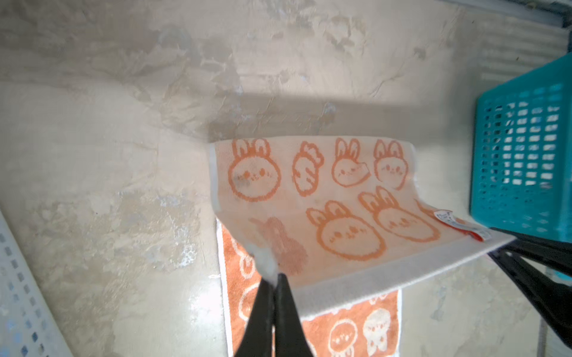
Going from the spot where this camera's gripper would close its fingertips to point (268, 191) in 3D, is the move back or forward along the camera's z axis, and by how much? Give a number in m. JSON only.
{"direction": "forward", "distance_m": 0.107}

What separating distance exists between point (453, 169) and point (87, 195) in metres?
0.474

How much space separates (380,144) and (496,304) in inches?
15.70

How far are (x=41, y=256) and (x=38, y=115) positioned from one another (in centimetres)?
11.6

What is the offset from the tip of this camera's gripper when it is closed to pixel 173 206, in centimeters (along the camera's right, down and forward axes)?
(-10.4, -1.8, 11.1)

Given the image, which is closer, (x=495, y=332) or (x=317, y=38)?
(x=317, y=38)

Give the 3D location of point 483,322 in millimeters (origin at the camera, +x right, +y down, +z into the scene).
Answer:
(383, 259, 368)

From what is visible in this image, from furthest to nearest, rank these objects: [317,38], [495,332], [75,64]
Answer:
[495,332]
[317,38]
[75,64]

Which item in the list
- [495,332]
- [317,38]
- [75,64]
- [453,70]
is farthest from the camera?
[495,332]

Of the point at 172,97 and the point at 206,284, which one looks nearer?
the point at 172,97

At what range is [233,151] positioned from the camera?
206 millimetres

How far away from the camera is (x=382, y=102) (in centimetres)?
26.8

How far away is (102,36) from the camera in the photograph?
17.8 cm

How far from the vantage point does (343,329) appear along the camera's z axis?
27.9cm

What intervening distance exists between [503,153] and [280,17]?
35.4 cm

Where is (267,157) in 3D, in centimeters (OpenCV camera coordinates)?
(-0.9, -1.5, 21.5)

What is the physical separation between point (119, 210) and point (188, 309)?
121 mm

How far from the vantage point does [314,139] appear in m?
0.239

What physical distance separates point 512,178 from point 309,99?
11.98 inches

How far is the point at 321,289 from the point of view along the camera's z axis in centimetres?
11.2

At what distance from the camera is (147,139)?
0.636 feet

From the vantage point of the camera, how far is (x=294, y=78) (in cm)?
23.1

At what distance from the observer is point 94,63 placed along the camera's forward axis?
178 millimetres

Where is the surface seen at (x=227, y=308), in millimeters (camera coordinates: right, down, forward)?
(-56, 146, 229)

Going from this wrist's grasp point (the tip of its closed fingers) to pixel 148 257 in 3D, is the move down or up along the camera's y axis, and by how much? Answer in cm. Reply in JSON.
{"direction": "down", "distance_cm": 2.9}

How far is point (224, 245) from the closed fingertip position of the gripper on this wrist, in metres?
0.143

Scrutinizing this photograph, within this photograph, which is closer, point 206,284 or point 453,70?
point 206,284
